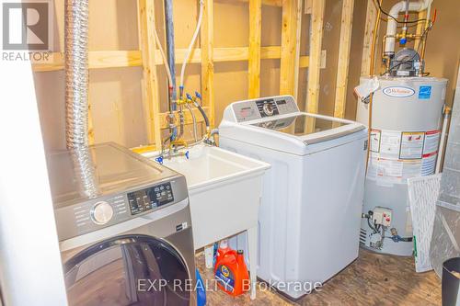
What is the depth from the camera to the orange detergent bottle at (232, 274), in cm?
201.0
